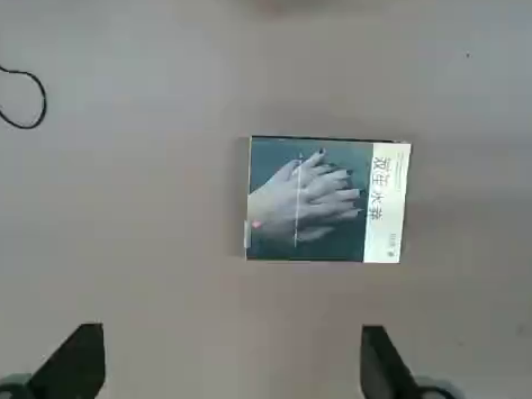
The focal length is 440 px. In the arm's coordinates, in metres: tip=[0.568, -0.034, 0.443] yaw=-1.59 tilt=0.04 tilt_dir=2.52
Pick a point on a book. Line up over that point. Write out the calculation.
Book: pixel (328, 199)
Going straight down, the gripper lands at: (263, 180)
Gap right in the picture ≈ 0.086 m
Gap up in the picture ≈ -0.027 m
Picture right, in the arm's axes = (cos(yaw), sin(yaw)) = (cos(-1.59), sin(-1.59)) = (-0.019, -1.000)
Picture up, in the arm's axes = (-sin(yaw), cos(yaw)) = (1.000, -0.019)
Move = gap right × picture right + gap up × picture up = 0.086 × (-0.019, -1.000) + (-0.027) × (1.000, -0.019) = (-0.029, -0.085) m
New position = tip + move = (0.568, -0.034) + (-0.029, -0.085) = (0.539, -0.119) m
Length of the move = √((-0.029)² + (-0.085)²) = 0.090 m
Lined up before the move (within 0.02 m)? 0.090 ≥ 0.02, so no
